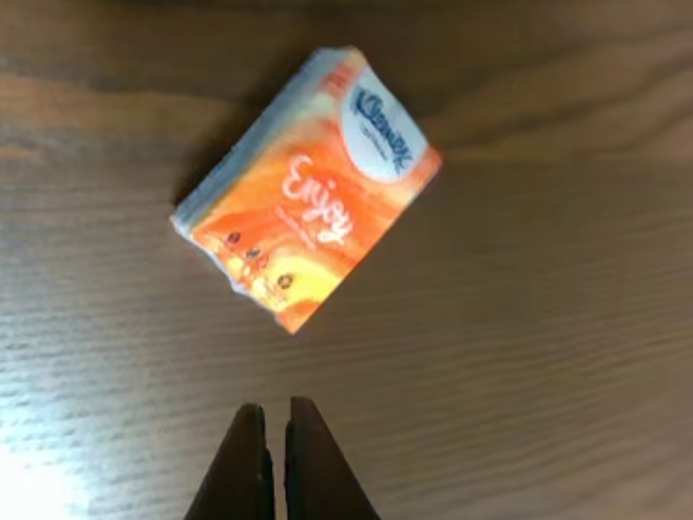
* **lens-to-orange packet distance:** 7.0 inches.
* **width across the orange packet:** 2.9 inches.
